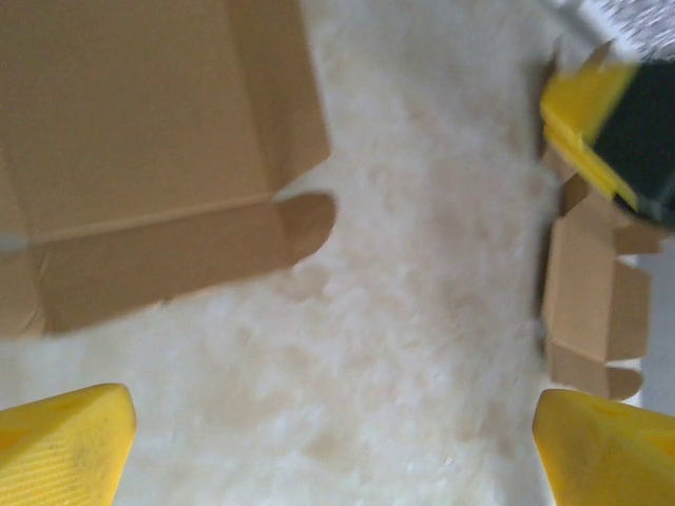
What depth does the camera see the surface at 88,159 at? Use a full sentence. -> From the lens, the surface at 88,159 is about 22.5 cm away.
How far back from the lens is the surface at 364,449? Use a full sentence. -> From the viewpoint of this photo, the surface at 364,449 is 31.2 cm away.
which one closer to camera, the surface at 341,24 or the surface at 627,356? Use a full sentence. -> Between the surface at 627,356 and the surface at 341,24, the nearer to the camera turns out to be the surface at 341,24.
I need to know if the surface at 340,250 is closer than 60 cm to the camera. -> Yes.
